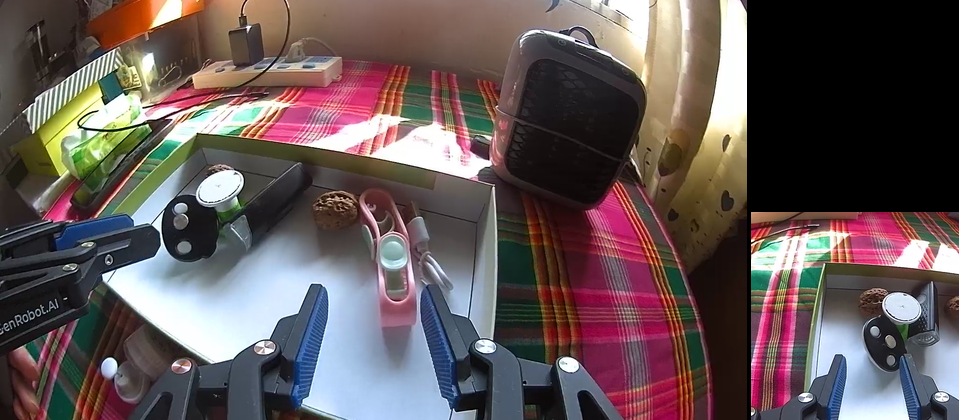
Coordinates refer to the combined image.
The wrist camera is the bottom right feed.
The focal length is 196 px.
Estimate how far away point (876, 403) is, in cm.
13.9
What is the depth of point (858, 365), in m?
0.16
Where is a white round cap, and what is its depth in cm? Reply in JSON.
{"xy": [901, 308], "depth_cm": 16.3}
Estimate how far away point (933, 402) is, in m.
0.07
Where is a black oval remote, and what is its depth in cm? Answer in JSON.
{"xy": [884, 343], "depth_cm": 15.3}
